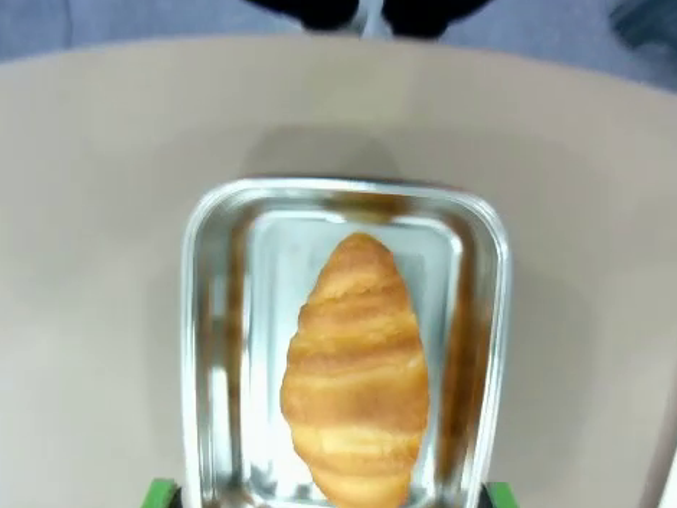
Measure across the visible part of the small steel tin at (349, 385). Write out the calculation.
Real size ≈ 13.3 cm
Edge pixels: (181, 374), (499, 395)
Size in the image = √((499 − 181)² + (395 − 374)²) = 319 px
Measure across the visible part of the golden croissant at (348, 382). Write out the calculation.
Real size ≈ 6.3 cm
Edge pixels: (283, 382), (427, 382)
Size in the image = 427 − 283 = 144 px
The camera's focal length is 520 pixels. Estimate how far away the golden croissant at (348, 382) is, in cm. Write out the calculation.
Distance = focal length × real size ÷ size in the image = 520 × 6.3 ÷ 144 = 22.8 cm
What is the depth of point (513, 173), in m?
0.233
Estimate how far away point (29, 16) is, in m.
1.054
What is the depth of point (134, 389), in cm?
27.9
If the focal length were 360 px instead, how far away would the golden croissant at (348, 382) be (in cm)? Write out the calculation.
Distance = focal length × real size ÷ size in the image = 360 × 6.3 ÷ 144 = 15.8 cm
